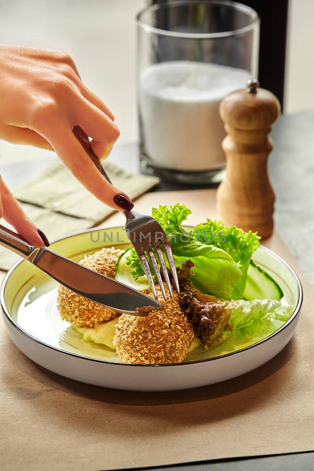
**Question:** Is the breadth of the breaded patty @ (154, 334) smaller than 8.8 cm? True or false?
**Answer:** True.

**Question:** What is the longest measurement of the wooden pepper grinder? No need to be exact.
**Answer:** 15 cm.

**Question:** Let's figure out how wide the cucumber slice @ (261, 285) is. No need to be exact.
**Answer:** 3 cm.

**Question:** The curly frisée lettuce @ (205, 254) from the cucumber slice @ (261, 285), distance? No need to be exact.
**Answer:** 6 cm.

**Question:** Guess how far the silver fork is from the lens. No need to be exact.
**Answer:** 64 cm.

